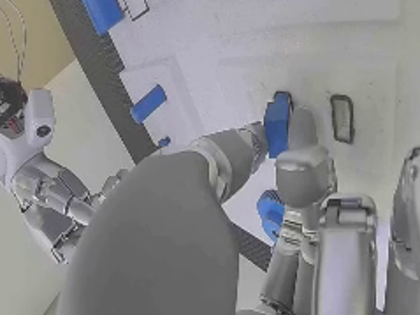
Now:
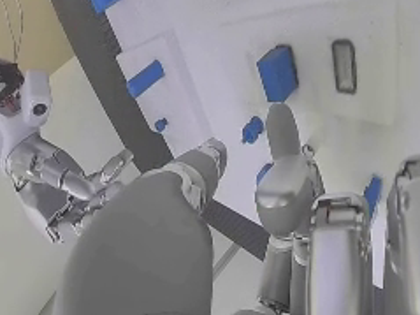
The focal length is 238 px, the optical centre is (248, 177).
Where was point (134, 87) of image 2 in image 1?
[138, 112]
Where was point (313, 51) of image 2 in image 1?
[312, 101]
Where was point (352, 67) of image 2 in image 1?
[350, 121]
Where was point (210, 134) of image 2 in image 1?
hidden
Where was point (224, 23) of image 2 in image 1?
[225, 61]
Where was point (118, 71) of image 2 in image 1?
[122, 88]
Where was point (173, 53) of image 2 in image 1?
[175, 80]
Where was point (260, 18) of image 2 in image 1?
[261, 63]
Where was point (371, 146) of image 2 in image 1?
[368, 190]
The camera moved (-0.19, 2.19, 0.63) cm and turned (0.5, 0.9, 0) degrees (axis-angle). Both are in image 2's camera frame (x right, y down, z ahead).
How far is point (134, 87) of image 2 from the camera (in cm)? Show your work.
Same point in image 1: (138, 112)
Lens distortion: too large to triangulate
Depth by eye: about 20.3 cm
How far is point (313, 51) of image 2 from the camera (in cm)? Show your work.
Same point in image 1: (312, 101)
Lens distortion: too large to triangulate
Depth by eye: about 11.8 cm
